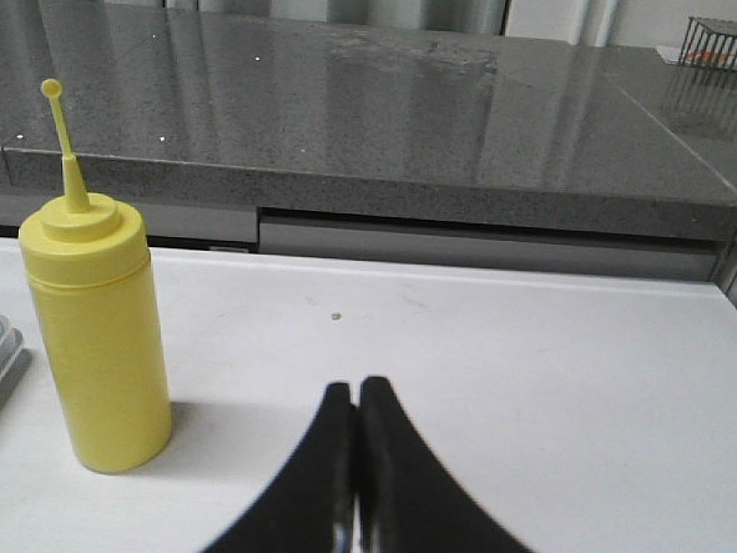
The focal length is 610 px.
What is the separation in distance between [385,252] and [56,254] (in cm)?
36.2

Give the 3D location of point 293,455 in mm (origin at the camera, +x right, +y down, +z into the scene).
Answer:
(-10, 25, 86)

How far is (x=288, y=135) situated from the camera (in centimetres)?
62.1

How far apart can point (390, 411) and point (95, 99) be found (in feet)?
2.203

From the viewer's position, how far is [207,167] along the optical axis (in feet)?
1.802

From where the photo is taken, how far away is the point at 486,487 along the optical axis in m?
0.403

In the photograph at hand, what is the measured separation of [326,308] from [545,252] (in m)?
0.231

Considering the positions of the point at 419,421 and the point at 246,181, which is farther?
the point at 246,181

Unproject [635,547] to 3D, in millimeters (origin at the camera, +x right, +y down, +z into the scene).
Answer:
(159, 161, 377)

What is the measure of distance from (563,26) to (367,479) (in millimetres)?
1119

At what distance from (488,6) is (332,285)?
0.717 metres

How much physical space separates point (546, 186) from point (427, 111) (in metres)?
0.209

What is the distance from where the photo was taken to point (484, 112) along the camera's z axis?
2.377 feet

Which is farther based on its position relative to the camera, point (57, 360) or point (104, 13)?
point (104, 13)

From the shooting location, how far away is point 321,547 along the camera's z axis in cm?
6.5

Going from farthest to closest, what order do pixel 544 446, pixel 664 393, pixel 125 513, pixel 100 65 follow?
pixel 100 65 → pixel 664 393 → pixel 544 446 → pixel 125 513

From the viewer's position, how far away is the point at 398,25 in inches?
42.88

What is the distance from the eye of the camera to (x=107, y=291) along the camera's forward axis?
316 millimetres

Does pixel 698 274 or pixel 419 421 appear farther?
pixel 698 274

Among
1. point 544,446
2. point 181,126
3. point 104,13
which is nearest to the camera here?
point 544,446

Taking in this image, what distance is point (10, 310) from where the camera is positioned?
1.672 feet

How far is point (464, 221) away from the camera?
577 mm

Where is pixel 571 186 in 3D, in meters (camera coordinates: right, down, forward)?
(0.188, -0.083, 0.572)
